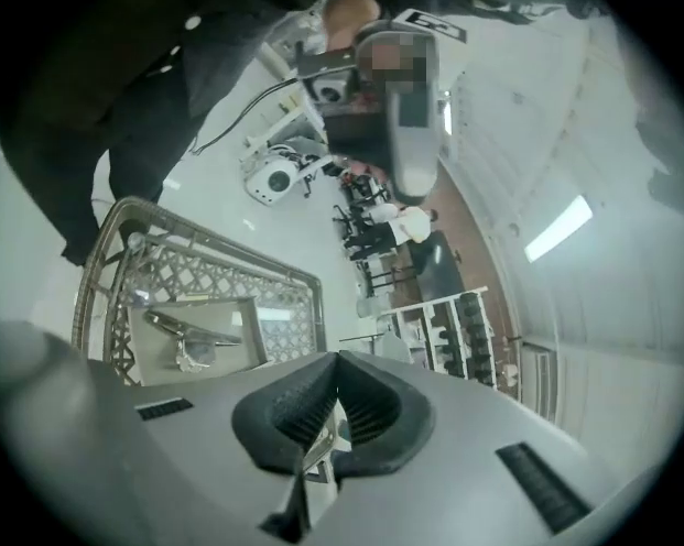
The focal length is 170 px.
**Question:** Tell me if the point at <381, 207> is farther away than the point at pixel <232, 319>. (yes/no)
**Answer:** Yes

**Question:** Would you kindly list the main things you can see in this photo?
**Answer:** I can see a dark gripper, a lattice-sided basket with a shiny metallic object inside, people, a white shelf rack, a white machine and a ceiling light.

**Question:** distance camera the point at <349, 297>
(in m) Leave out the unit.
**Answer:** 2.50

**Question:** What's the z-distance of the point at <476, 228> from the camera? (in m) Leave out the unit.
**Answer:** 2.80

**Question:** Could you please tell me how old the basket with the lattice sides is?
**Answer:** I'm sorry, but the basket's age can't be told from the photo.

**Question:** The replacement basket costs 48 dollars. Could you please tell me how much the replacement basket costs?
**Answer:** 48 dollars

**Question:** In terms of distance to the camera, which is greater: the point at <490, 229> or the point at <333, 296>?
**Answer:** point at <490, 229>

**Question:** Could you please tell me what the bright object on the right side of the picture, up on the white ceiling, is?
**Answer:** It is a bright rectangular ceiling light.

